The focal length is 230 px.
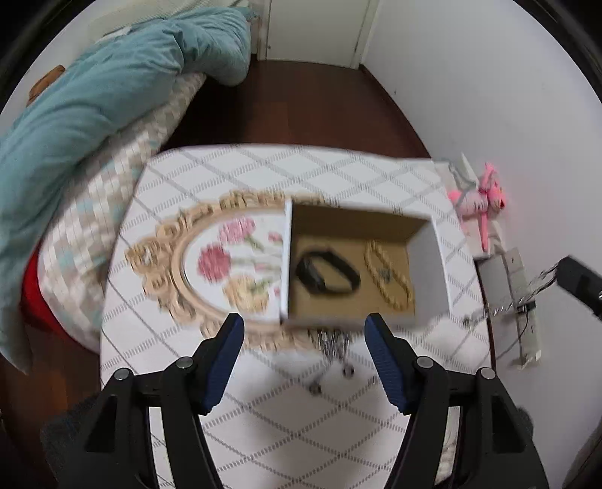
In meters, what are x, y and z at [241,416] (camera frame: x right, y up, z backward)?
(-0.066, -0.174, -0.199)

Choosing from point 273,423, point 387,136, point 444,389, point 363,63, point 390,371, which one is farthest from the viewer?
point 363,63

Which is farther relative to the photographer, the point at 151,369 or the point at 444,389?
the point at 151,369

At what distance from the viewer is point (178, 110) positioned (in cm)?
43.4

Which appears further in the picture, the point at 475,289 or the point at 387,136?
the point at 387,136

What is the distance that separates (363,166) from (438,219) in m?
0.162

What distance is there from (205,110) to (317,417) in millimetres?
1454

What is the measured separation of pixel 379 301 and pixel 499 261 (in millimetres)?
751

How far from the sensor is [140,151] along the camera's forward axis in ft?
1.067

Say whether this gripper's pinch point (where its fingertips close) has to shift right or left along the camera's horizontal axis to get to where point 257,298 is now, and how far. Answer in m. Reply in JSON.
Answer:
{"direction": "left", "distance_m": 0.052}

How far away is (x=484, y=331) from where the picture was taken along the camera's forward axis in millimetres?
272

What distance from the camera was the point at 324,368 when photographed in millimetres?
234

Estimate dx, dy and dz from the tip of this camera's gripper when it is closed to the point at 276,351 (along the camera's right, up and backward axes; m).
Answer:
(-0.029, -0.070, -0.105)

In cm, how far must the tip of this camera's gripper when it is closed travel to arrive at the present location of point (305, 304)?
13.1

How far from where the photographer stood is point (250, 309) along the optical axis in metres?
0.251

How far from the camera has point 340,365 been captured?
0.238m

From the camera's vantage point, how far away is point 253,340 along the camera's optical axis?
0.237 metres

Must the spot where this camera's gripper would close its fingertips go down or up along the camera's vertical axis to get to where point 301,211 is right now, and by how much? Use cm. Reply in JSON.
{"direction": "up", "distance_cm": 8.2}

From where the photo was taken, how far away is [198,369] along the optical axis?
0.070 meters

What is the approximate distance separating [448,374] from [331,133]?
4.027 feet

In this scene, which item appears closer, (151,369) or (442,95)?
(151,369)

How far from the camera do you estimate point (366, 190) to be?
0.346 metres

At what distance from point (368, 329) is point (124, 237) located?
33.4 cm

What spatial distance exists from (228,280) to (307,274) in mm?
94

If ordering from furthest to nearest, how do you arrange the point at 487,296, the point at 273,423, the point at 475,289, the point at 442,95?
the point at 442,95
the point at 487,296
the point at 475,289
the point at 273,423

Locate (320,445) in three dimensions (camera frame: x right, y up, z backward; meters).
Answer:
(0.019, -0.213, -0.194)

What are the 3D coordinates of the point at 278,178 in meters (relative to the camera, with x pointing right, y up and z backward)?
(-0.037, 0.116, -0.332)
